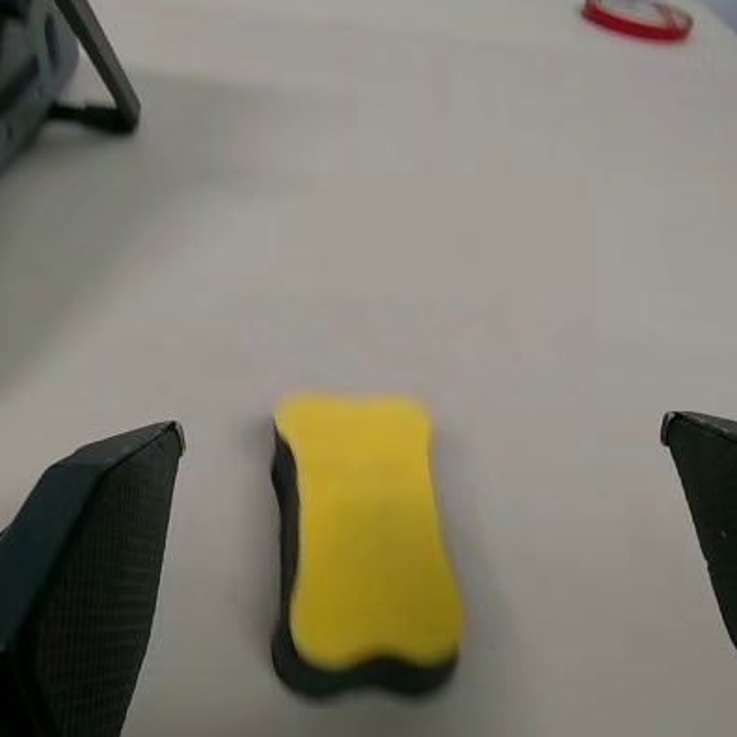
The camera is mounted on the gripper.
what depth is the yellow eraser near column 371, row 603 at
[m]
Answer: 0.15 m
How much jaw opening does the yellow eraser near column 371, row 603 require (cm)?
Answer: 4 cm
